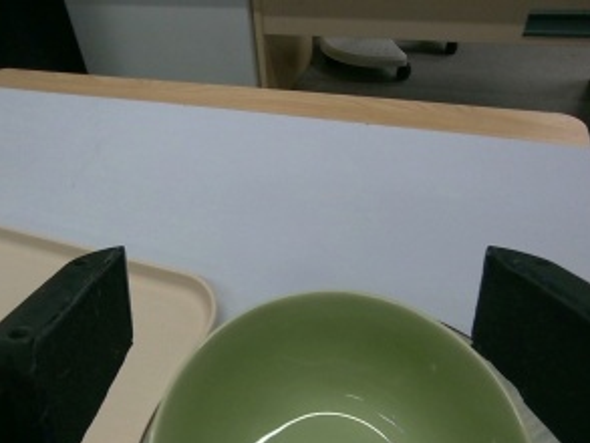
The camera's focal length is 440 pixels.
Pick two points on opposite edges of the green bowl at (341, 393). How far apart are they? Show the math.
True span ≈ 11.3 cm
Edges: (172, 387), (504, 387)
Apparent span = 504 - 172 = 332 px
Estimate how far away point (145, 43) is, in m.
1.496
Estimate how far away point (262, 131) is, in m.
0.418
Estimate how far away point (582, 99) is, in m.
1.462
